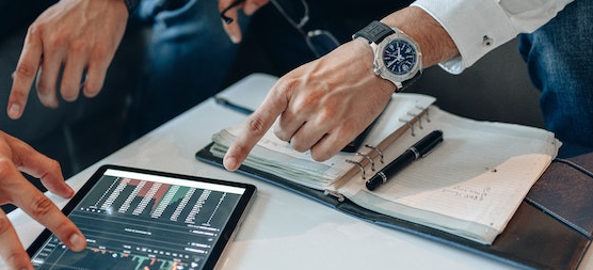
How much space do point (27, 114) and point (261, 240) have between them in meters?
0.63

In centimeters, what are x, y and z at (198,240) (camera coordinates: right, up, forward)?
(-11, -11, 66)

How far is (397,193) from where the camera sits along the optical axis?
0.72 m

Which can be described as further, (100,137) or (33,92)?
(100,137)

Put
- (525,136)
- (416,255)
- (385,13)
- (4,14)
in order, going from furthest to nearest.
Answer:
(385,13) > (4,14) > (525,136) > (416,255)

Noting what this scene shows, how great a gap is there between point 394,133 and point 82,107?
0.71 m

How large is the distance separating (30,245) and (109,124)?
727mm

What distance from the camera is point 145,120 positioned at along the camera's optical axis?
1.27 metres

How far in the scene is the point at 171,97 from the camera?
125 cm

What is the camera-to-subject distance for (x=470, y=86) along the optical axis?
3.70 ft

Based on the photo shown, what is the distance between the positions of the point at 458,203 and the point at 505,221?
2.2 inches

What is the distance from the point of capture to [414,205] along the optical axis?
2.30ft

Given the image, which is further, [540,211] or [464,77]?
[464,77]

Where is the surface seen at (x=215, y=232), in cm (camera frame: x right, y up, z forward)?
(-9, -11, 68)

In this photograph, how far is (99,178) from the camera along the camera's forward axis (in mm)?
790

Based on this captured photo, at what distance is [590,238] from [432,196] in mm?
160

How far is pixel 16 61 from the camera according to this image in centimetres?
108

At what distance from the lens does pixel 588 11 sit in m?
0.88

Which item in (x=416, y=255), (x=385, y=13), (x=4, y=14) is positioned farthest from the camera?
(x=385, y=13)

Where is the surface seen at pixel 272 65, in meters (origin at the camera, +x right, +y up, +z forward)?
(-0.06, 0.17, 1.47)

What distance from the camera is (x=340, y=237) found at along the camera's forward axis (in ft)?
2.28

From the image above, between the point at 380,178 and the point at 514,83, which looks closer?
the point at 380,178

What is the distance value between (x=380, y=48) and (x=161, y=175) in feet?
1.05
